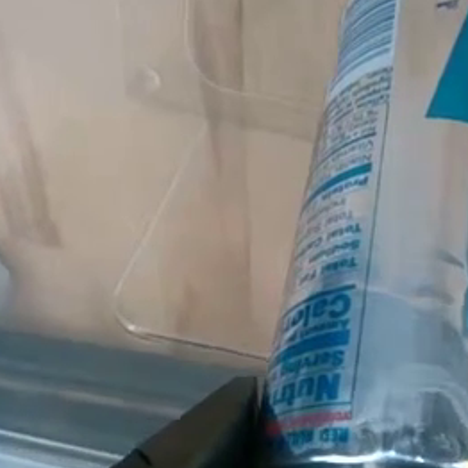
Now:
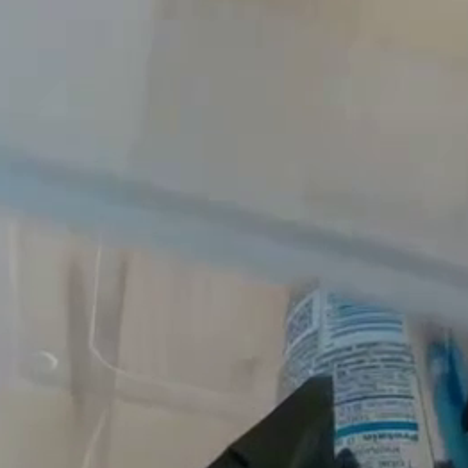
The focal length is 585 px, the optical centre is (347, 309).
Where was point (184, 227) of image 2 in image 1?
out of view
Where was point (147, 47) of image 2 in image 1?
out of view
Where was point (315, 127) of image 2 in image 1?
out of view
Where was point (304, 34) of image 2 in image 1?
out of view
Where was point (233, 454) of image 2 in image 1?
on the gripper
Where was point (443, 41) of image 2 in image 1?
out of view
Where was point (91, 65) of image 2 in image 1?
out of view
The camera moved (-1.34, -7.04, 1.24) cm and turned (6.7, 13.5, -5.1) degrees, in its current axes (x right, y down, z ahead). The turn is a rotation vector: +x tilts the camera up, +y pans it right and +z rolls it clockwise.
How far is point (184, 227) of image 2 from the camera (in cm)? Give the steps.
Same point in image 1: out of view, so can't triangulate
Estimated depth ≈ 17.5 cm
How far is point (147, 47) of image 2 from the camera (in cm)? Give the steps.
Same point in image 1: out of view, so can't triangulate
Estimated depth ≈ 14.8 cm
